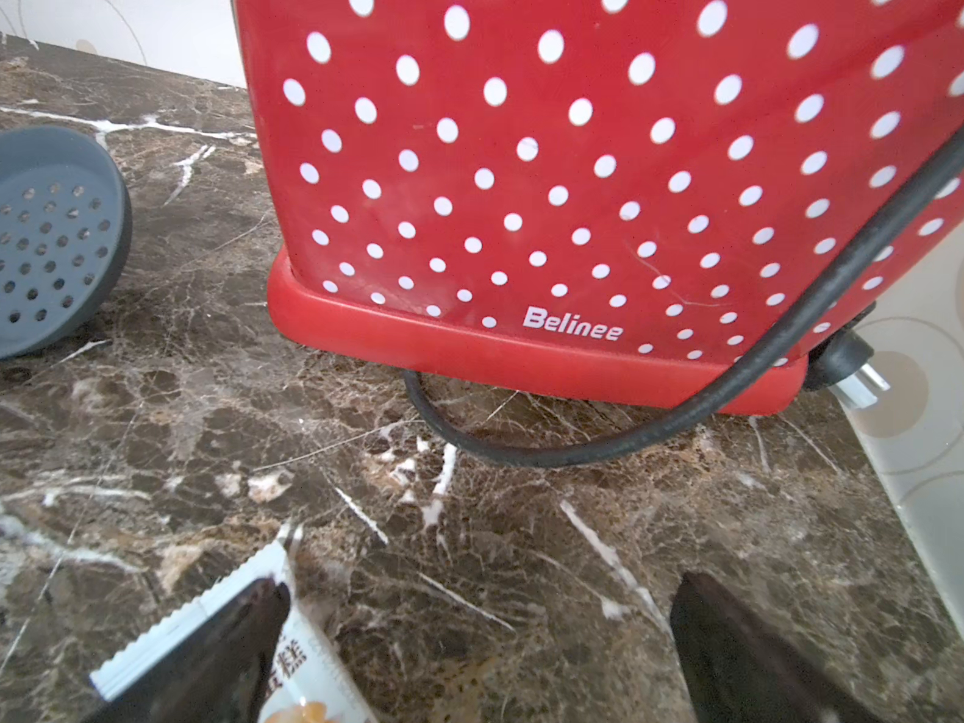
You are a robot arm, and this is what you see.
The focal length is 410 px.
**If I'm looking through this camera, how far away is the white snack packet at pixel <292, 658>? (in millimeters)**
124 millimeters

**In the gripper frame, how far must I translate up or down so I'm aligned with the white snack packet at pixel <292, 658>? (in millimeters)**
down 43 millimeters

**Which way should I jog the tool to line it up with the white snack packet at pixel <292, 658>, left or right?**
left

